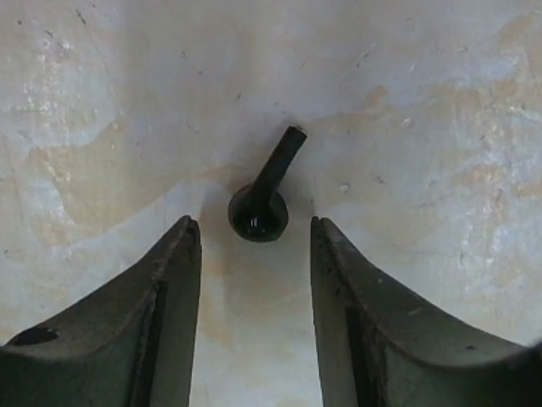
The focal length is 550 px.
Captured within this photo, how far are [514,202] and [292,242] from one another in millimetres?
62

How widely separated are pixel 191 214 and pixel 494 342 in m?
0.099

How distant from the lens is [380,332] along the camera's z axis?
0.254ft

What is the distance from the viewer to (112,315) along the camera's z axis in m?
0.085

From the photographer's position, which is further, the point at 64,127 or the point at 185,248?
the point at 64,127

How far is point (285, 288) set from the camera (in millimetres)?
164

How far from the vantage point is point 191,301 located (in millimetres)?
126

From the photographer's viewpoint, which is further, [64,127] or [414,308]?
[64,127]

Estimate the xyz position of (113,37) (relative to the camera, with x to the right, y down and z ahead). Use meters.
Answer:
(-0.042, -0.044, 0.142)

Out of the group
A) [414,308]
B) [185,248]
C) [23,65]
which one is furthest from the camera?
[23,65]

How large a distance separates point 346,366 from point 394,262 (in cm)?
7.6

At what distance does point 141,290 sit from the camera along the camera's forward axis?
0.096 m

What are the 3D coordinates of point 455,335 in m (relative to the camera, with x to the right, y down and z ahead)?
(0.025, 0.018, 0.076)

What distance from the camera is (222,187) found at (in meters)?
0.154

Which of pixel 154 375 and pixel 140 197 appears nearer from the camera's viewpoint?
pixel 154 375

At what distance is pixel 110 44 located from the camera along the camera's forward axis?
0.142 metres

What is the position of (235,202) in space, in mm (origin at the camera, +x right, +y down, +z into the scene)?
(-10, 0, 147)

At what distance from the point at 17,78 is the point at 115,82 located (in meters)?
0.027

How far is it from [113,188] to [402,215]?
82 millimetres

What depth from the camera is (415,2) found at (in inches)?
5.41

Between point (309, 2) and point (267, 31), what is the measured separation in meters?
0.013

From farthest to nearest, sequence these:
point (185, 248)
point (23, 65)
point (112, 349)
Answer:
point (23, 65), point (185, 248), point (112, 349)

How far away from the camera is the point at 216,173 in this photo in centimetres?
15.3
